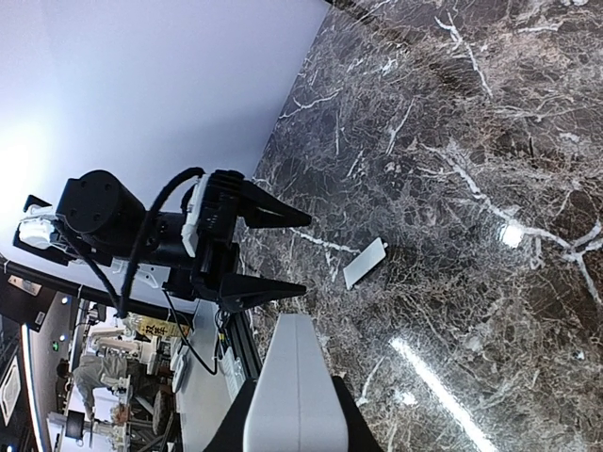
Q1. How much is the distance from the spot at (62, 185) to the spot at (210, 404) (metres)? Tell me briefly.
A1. Around 0.643m, point to point.

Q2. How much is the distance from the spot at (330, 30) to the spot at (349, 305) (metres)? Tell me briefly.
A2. Around 0.597m, point to point.

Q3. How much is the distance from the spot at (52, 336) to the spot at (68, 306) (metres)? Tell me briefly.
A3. Around 0.779m, point to point.

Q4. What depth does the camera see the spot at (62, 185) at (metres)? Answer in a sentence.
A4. That's 0.682m.

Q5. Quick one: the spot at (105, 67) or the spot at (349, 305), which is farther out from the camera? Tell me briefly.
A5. Farther: the spot at (105, 67)

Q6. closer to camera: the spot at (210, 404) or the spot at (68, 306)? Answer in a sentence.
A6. The spot at (210, 404) is in front.

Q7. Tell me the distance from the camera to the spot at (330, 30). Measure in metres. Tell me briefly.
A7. 0.623m or so.

